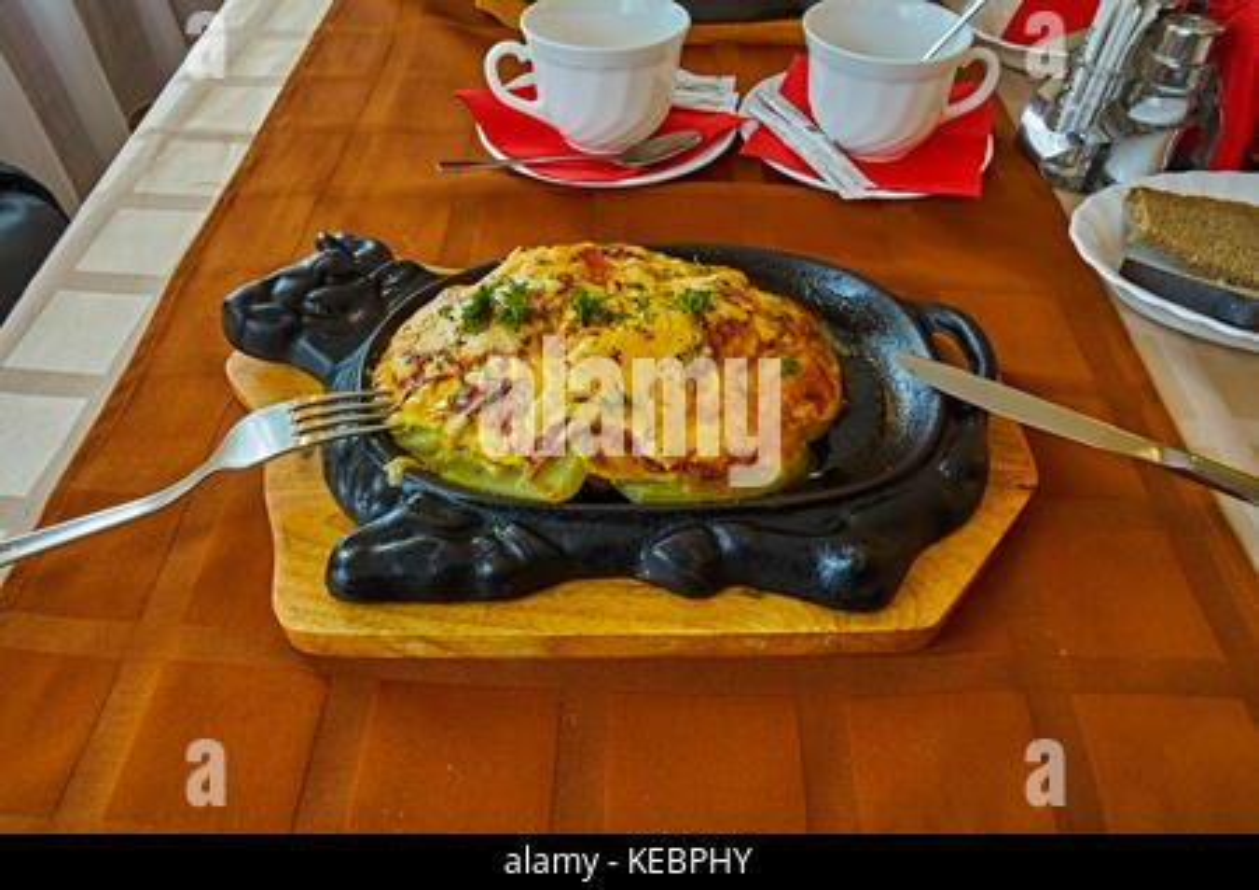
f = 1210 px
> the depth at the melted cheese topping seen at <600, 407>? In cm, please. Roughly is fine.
44
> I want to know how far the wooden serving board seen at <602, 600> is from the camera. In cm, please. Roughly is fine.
42
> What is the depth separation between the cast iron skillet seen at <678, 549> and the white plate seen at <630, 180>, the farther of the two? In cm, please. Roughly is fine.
23
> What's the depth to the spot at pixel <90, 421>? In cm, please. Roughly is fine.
50
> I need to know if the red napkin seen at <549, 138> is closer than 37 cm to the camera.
no
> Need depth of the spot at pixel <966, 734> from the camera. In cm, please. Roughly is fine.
40
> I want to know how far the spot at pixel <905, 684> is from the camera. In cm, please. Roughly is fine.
41
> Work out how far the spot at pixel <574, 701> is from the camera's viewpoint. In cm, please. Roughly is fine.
41
